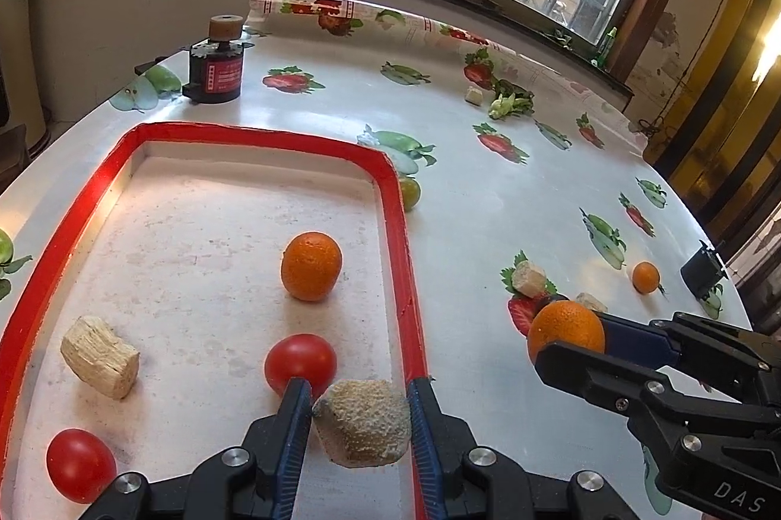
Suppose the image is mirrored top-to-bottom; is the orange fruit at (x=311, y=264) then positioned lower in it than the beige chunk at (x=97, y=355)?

Yes

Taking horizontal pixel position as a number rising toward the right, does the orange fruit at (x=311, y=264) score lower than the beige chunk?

No

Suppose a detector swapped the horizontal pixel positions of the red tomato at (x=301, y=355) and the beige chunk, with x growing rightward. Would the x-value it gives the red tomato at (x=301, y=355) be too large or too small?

Too small

